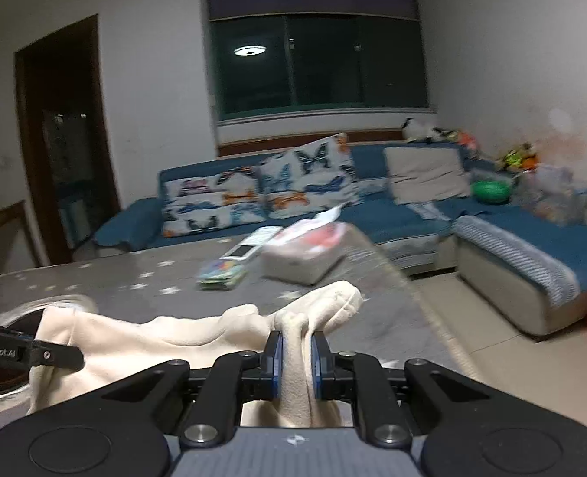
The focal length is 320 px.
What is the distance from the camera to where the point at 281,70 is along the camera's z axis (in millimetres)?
2642

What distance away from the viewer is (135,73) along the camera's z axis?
6.074ft

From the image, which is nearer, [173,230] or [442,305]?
[442,305]

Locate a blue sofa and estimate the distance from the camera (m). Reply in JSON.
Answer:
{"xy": [382, 217], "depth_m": 1.755}

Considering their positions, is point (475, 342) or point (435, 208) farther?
point (435, 208)

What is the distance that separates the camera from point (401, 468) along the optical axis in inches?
1.68

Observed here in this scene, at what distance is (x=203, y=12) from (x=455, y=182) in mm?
2213

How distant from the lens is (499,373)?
3.146 ft

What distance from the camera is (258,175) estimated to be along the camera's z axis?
201.8cm

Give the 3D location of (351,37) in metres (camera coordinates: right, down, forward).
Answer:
(0.546, -1.933, 2.596)

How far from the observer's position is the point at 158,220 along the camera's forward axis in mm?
1837

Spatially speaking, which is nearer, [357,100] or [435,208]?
[435,208]

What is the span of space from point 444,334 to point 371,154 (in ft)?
6.54

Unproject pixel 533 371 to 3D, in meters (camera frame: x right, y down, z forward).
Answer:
(0.936, 0.499, 0.907)

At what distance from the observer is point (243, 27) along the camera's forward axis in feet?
7.99

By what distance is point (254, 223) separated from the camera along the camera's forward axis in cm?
182.3

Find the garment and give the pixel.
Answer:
(156,342)

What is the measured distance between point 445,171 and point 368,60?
56.07 inches

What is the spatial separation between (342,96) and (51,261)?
3001mm
